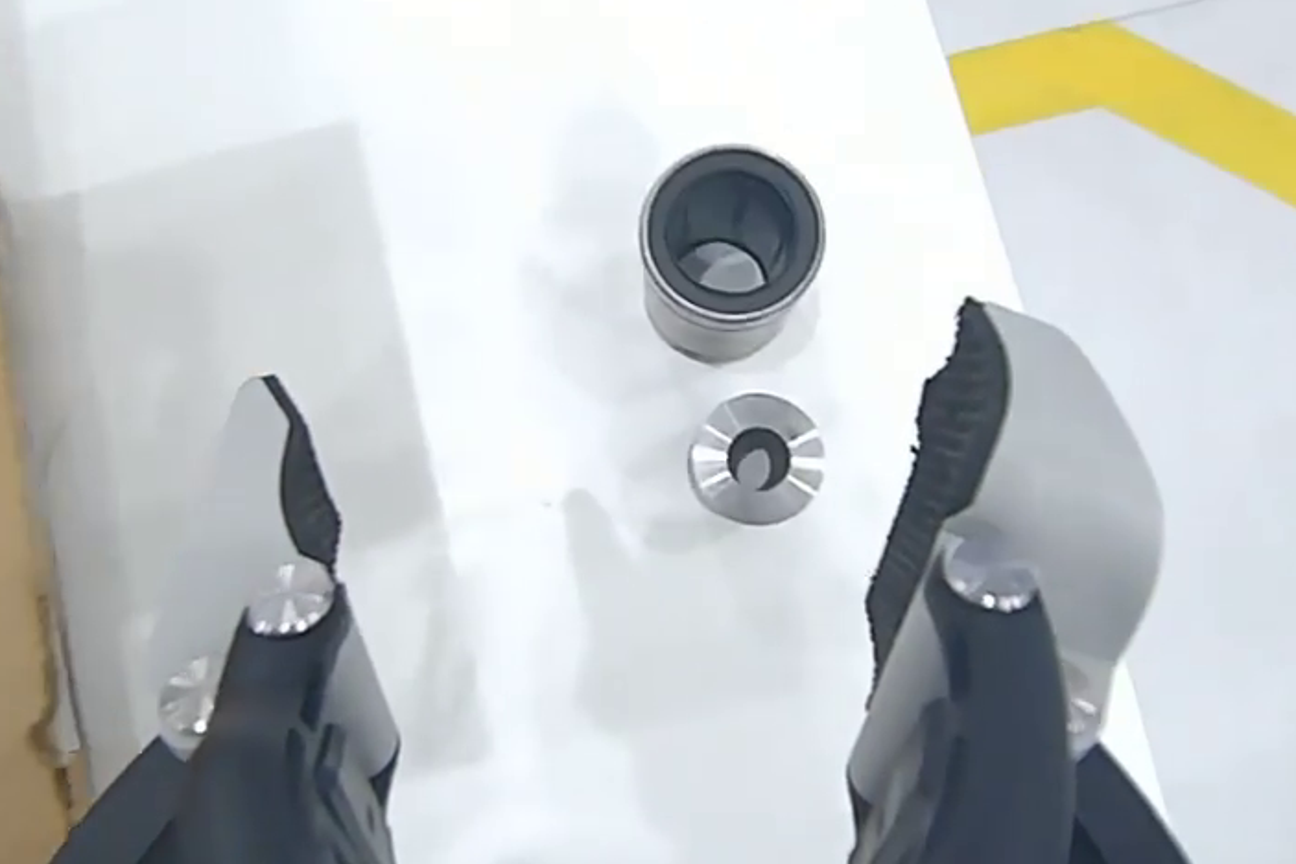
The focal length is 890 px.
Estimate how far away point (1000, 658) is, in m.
0.074
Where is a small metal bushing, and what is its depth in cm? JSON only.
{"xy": [732, 234], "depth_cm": 29.3}
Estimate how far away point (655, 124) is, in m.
0.321
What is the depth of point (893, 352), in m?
0.304
